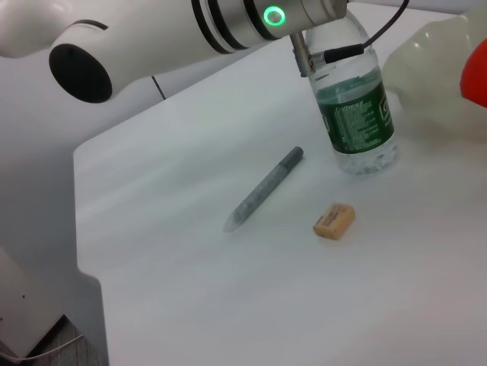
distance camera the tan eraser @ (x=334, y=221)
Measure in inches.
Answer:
Looks like 15.3 in.
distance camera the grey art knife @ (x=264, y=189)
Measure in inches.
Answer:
Looks like 18.6 in.
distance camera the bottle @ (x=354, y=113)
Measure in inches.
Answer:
Looks like 15.8 in.
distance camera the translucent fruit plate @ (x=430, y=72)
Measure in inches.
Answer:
Looks like 19.7 in.
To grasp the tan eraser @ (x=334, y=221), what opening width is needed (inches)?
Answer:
Best guess: 0.9 in.
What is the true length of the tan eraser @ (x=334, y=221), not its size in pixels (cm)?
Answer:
I'd put the tan eraser @ (x=334, y=221) at 3.5 cm.
